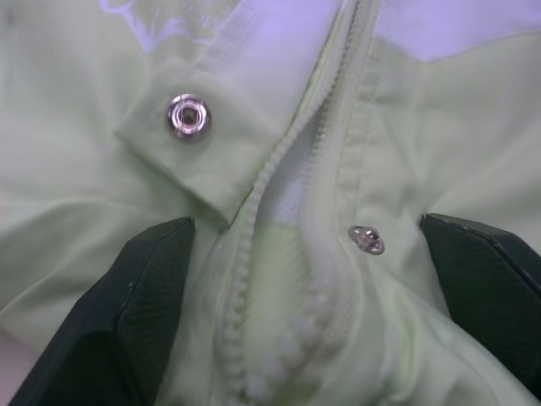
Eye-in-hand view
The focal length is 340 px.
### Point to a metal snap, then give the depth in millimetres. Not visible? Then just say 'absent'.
<187, 116>, 90 mm

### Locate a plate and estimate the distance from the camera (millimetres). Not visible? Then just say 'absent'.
absent

